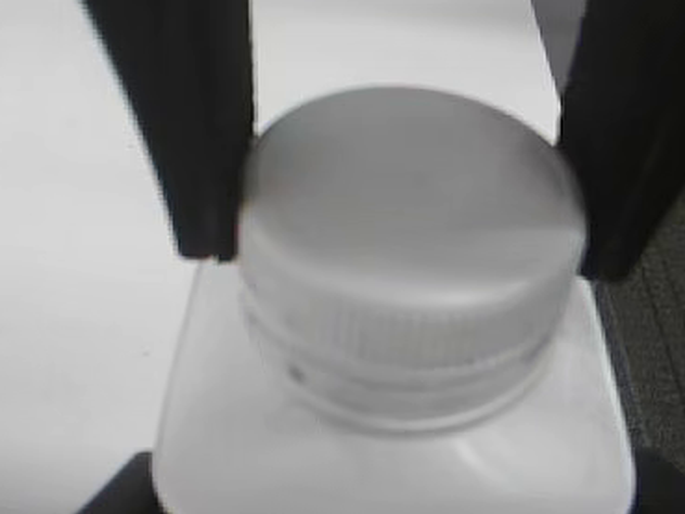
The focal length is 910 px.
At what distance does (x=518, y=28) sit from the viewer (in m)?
0.353

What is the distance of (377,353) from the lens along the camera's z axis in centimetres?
9.1

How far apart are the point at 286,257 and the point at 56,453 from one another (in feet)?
0.461

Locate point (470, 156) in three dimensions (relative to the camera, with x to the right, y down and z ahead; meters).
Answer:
(0.014, -0.011, 0.101)

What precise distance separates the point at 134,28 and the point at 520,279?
0.043m

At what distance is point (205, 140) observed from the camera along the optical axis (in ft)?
0.270

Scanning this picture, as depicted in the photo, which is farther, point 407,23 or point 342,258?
point 407,23

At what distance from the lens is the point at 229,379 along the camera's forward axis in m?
0.105

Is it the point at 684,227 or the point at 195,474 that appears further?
the point at 684,227

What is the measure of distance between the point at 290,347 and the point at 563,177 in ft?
0.115

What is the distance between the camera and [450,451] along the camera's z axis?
0.099 meters

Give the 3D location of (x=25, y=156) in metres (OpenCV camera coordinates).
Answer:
(-0.097, -0.031, 0.283)

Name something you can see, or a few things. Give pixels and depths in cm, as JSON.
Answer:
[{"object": "cap", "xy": [414, 238], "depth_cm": 9.2}, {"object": "bottle", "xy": [394, 470], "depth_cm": 9.9}]

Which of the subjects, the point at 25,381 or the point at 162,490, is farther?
the point at 25,381

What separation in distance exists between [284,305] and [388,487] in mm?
23

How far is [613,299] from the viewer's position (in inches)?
45.38

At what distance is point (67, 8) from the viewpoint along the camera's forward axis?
34.4 cm

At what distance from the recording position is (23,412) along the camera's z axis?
0.712 ft
